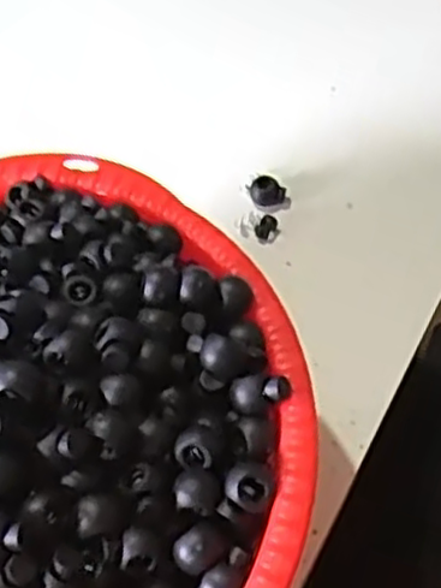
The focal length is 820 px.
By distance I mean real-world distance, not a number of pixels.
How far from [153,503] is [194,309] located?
0.068 meters

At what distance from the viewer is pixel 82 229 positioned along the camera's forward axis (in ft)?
1.003

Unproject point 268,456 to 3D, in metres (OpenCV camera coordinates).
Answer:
(0.015, 0.052, 0.263)

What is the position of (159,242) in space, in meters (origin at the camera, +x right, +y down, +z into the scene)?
(-0.023, -0.019, 0.306)

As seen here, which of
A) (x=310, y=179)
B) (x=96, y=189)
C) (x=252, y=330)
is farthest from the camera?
(x=310, y=179)

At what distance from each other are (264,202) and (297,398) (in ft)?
0.575

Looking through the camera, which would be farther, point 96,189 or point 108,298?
point 96,189

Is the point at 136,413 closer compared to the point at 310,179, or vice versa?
the point at 136,413

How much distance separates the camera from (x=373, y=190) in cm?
42.4

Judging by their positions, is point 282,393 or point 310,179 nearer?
point 282,393

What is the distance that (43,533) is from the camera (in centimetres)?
24.2

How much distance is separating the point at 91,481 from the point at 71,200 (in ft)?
0.385

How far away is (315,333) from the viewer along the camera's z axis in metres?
0.443

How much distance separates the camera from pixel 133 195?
0.326m

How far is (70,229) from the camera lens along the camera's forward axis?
30.3cm

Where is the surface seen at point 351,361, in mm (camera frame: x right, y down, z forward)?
(71, 37, 444)

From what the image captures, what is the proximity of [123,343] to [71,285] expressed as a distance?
0.126ft

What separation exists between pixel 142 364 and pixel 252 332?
40 millimetres

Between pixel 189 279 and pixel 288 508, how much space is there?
0.277 feet

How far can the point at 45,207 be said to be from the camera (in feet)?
1.030

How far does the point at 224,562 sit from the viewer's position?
0.813ft

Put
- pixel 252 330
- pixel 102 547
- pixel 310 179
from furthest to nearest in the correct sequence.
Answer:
pixel 310 179
pixel 252 330
pixel 102 547

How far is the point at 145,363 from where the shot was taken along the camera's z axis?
0.881 feet
